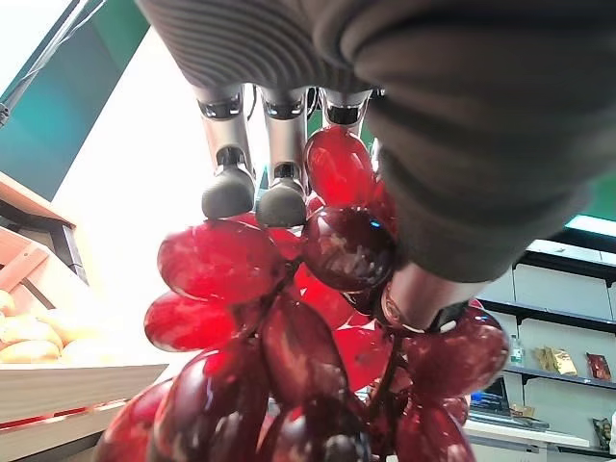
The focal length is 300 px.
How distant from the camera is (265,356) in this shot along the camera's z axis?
0.276 feet

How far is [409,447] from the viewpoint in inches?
3.54

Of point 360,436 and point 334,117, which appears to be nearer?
point 360,436

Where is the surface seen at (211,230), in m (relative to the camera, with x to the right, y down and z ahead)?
(-0.031, -0.006, 0.091)

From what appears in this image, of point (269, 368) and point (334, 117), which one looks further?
point (334, 117)

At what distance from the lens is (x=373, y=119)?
2.50 inches

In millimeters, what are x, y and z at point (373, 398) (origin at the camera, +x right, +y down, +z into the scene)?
(20, 49, 99)

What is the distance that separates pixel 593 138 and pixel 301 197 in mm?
81

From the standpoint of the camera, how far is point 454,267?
69 millimetres

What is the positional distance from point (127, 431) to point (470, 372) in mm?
96

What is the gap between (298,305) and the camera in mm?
91

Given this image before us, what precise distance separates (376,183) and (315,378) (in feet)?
0.24

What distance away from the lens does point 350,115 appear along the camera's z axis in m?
0.12

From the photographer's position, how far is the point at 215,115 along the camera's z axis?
11.0 cm

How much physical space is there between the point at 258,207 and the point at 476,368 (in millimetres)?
86

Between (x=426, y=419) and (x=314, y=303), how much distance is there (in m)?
0.05

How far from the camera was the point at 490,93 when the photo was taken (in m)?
0.05

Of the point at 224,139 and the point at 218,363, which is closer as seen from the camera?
the point at 218,363

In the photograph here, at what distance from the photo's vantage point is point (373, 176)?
0.12 m

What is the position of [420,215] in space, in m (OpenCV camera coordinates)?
(0.023, -0.007, 0.064)

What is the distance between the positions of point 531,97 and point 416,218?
0.03 metres
